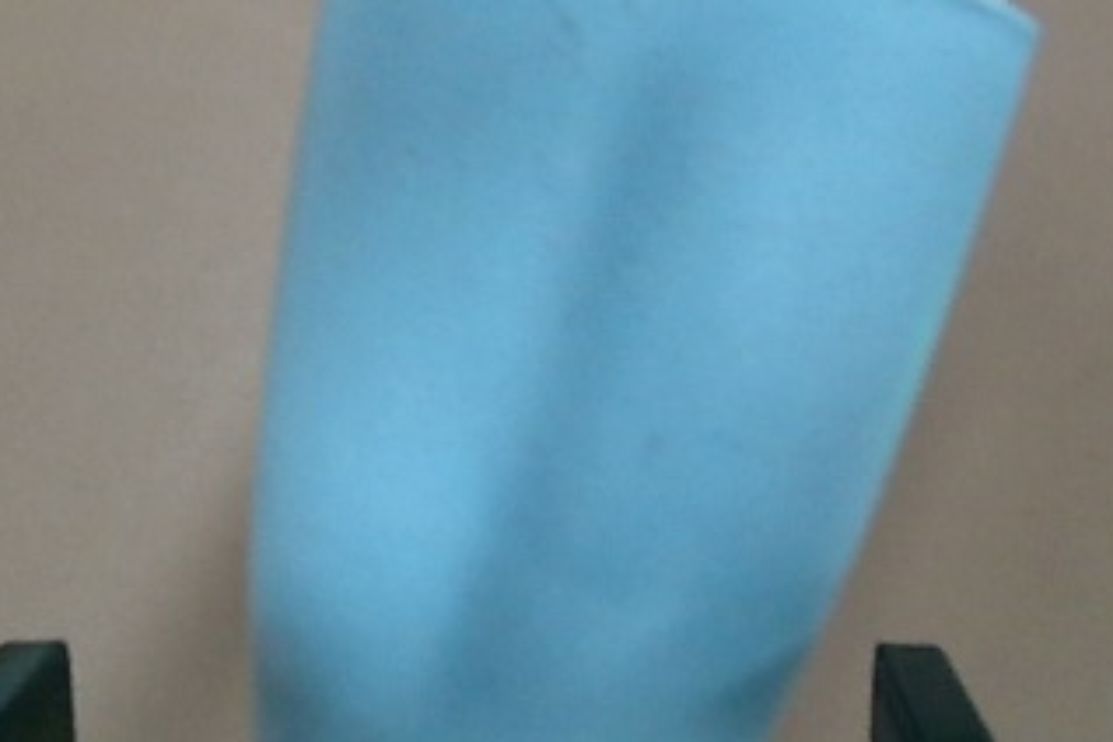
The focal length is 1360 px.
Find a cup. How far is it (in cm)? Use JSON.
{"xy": [652, 159], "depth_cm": 14.1}
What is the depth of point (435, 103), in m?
0.150
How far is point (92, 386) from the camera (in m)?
0.569
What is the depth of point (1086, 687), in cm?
59.9
